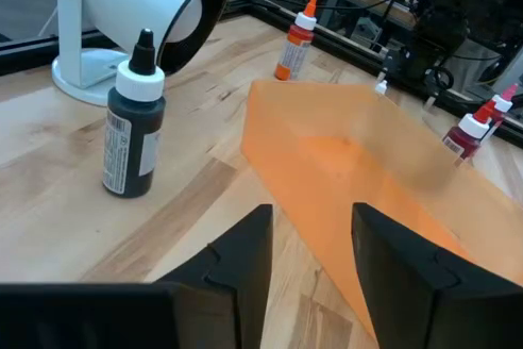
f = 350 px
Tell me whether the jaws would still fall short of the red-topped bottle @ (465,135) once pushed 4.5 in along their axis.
yes
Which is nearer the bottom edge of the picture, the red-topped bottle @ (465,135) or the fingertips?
the fingertips
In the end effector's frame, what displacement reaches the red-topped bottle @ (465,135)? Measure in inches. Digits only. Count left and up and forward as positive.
-7.4, -1.8, 10.5
